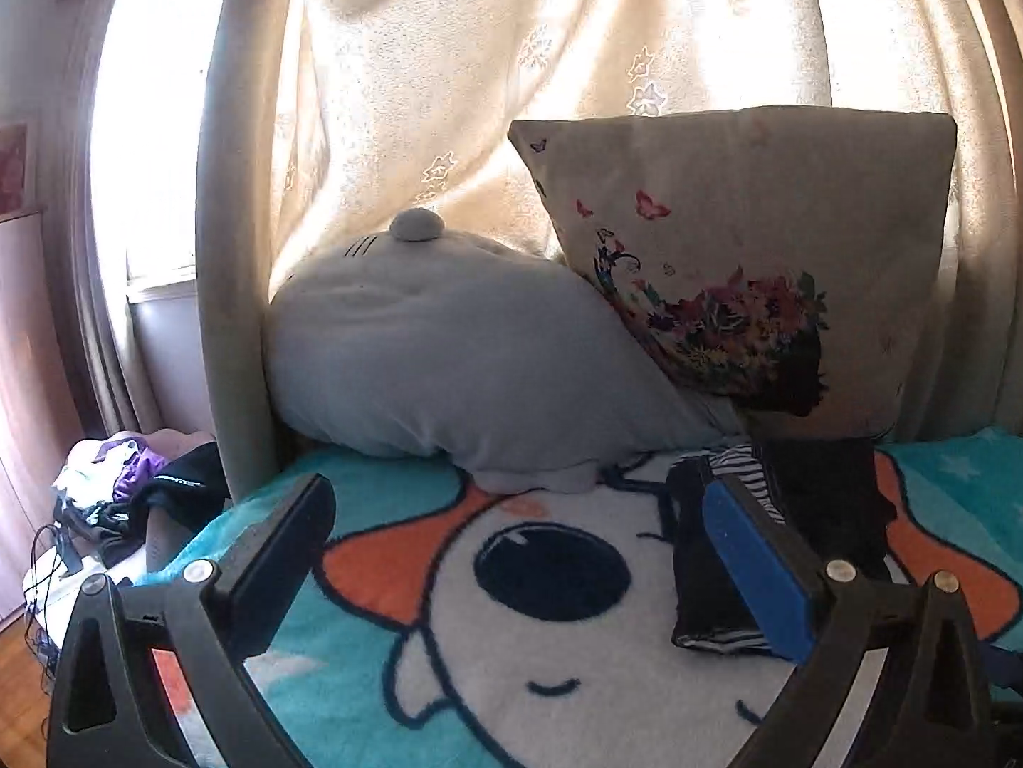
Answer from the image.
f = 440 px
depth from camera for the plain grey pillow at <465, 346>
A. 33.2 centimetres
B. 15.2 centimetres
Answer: A.
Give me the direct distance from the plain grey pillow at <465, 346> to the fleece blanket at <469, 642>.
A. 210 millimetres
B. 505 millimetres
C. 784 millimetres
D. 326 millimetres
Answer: A.
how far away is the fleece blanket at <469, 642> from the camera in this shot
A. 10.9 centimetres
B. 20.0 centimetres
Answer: B.
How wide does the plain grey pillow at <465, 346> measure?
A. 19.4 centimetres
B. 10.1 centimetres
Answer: A.
